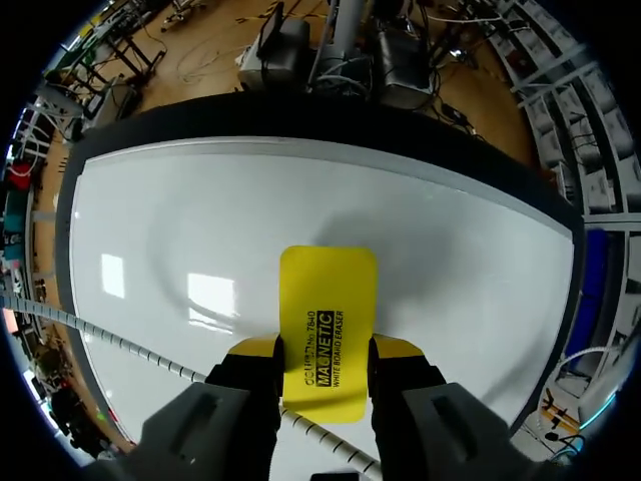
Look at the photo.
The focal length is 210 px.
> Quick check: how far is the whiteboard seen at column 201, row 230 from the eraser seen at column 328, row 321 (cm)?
12.6
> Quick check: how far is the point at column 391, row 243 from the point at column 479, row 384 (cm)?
24.0
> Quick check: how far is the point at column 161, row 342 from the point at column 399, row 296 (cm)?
23.3
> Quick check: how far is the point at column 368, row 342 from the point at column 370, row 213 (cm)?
9.8
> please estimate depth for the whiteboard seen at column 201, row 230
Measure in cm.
15.0
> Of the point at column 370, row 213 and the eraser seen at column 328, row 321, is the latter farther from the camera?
no
